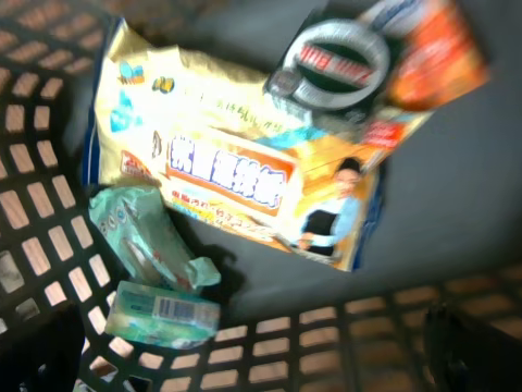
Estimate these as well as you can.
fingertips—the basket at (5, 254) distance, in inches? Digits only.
8.4
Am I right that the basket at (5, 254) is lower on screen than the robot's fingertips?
no
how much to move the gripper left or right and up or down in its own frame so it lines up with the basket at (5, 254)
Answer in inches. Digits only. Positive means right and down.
[-6.4, 2.5]
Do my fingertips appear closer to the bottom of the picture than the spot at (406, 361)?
no
